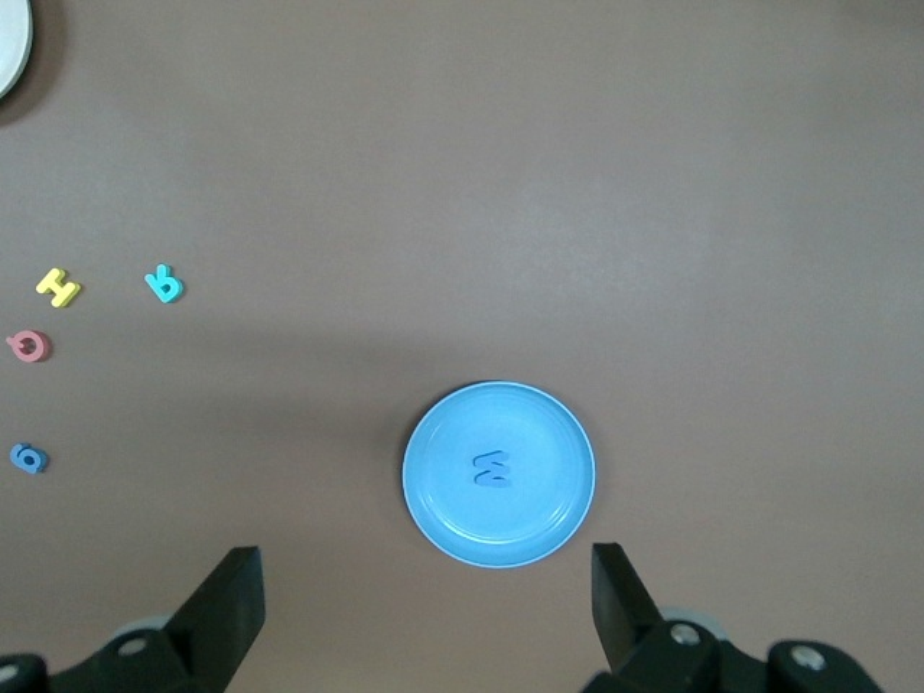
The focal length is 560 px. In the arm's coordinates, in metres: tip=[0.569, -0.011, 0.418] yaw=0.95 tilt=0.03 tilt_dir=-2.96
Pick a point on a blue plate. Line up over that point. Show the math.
Blue plate: at (498, 458)
Going straight down, the gripper lands at: (460, 368)
Offset right in the image ≈ 0.039 m
Offset up in the image ≈ -0.095 m
Image right, in the arm's axes = (cos(yaw), sin(yaw)) = (cos(0.95), sin(0.95)) = (0.582, 0.813)
Image up, in the arm's axes = (-sin(yaw), cos(yaw)) = (-0.813, 0.582)
Move = offset right × image right + offset up × image up = 0.039 × (0.582, 0.813) + (-0.095) × (-0.813, 0.582) = (0.100, -0.024) m
Goal = tip + move = (0.569, -0.011) + (0.100, -0.024) = (0.669, -0.035) m
Length of the move = √(0.100² + (-0.024)²) = 0.103 m
Lined up to begin with (within 0.02 m)? 0.103 ≥ 0.02, so no
